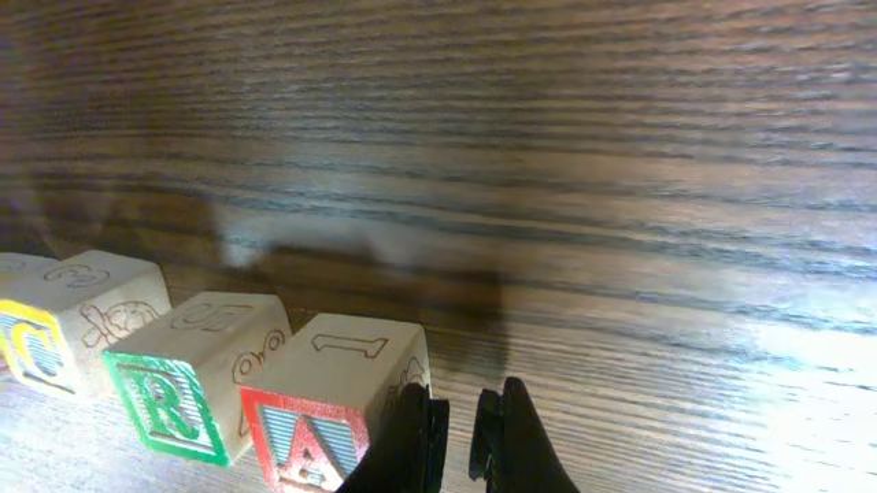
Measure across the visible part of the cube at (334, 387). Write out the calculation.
Actual size ≈ 4.3 cm
Edge pixels: (261, 465), (398, 322)
Size in pixels = sqrt((398 - 261)^2 + (465 - 322)^2) = 198 px
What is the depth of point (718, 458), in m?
0.093
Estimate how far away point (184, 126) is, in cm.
11.0
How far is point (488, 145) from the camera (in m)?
0.086
